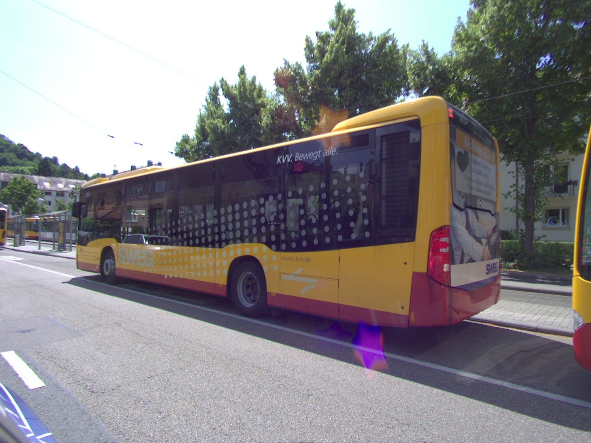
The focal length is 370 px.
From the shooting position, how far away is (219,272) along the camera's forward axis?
664 centimetres

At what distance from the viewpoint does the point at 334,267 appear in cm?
492

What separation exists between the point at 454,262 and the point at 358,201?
2.00m

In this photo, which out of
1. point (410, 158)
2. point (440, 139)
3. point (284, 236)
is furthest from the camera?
point (284, 236)

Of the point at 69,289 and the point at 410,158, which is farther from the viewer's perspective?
the point at 69,289

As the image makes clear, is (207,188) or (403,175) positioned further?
(207,188)

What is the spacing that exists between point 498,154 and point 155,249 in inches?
276

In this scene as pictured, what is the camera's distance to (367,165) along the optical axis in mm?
4774

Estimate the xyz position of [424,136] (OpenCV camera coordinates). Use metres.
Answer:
(1.47, -0.94, 4.14)

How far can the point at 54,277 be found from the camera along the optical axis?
40.5 feet

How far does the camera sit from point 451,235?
13.4 ft

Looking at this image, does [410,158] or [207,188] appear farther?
[207,188]

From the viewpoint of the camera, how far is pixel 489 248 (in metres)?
5.02

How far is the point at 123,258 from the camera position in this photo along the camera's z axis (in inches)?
371

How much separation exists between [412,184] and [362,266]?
1.16m

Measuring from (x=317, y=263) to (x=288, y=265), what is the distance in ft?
1.85

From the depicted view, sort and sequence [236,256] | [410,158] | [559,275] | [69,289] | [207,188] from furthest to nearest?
[559,275] → [69,289] → [207,188] → [236,256] → [410,158]

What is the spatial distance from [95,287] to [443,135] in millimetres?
9639

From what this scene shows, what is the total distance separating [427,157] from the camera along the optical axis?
13.5 ft

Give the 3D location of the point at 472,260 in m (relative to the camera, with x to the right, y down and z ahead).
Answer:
(2.15, 0.45, 4.41)

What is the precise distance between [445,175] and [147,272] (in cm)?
698

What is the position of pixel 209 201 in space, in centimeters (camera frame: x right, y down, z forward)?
(-221, -52, 965)

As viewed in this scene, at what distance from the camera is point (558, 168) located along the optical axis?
1518 cm
